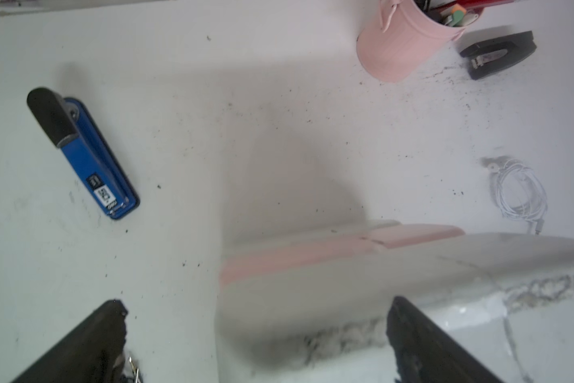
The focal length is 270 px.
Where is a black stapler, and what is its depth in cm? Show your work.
Pixel: (494, 54)
Edges: (470, 64), (533, 38)
Apparent size = √((533 − 470)² + (64 − 38)²) = 68 px
Real size ≈ 9.7 cm
Depth = focal length × real size ÷ apparent size = 270 × 9.7 ÷ 68 = 38.5 cm
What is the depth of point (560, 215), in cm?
38.4
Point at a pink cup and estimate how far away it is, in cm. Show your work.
Pixel: (400, 38)
Edges: (367, 71), (423, 13)
Apparent size = √((423 − 367)² + (71 − 13)²) = 81 px
Real size ≈ 10.5 cm
Depth = focal length × real size ÷ apparent size = 270 × 10.5 ÷ 81 = 35.0 cm
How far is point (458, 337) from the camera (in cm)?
14.4
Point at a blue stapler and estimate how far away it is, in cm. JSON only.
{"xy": [64, 119], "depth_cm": 28.5}
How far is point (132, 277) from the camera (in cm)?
31.3
